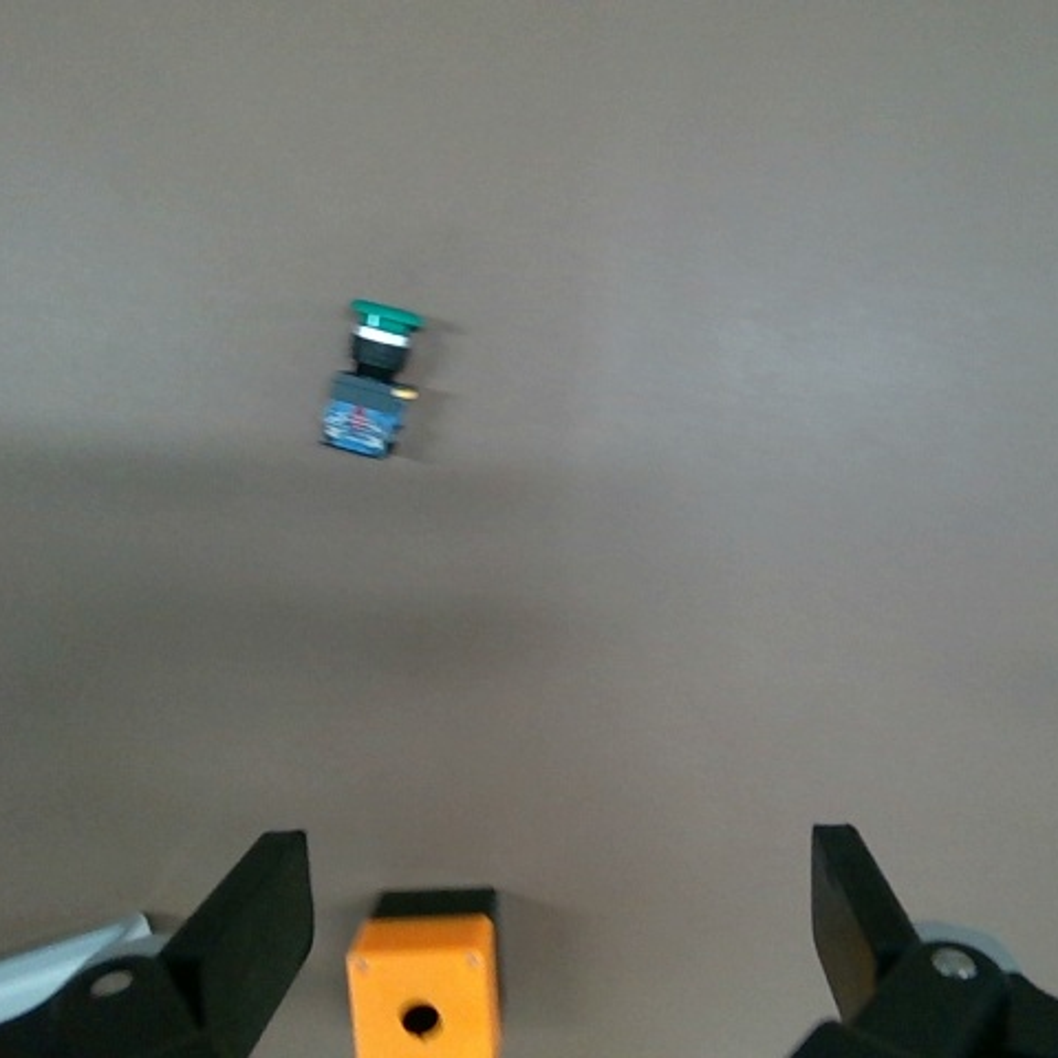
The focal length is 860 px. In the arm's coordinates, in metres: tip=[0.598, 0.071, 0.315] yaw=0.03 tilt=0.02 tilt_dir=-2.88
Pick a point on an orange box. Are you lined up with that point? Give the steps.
Orange box: pixel (424, 990)
Spot straight below the gripper: (604, 570)
Gap right in the image ~ -0.098 m
Gap up in the image ~ -0.216 m
Image right, in the arm's axes = (cos(yaw), sin(yaw)) = (cos(0.03), sin(0.03)) = (1.000, 0.030)
Image up, in the arm's axes = (-sin(yaw), cos(yaw)) = (-0.030, 1.000)
Move = gap right * image right + gap up * image up = -0.098 * (1.000, 0.030) + (-0.216) * (-0.030, 1.000) = (-0.092, -0.219) m
Target = tip + move = (0.598, 0.071) + (-0.092, -0.219) = (0.506, -0.148) m
Length of the move = sqrt((-0.092)**2 + (-0.219)**2) = 0.238 m
Lined up (within 0.02 m)? 0.238 >= 0.02, so no
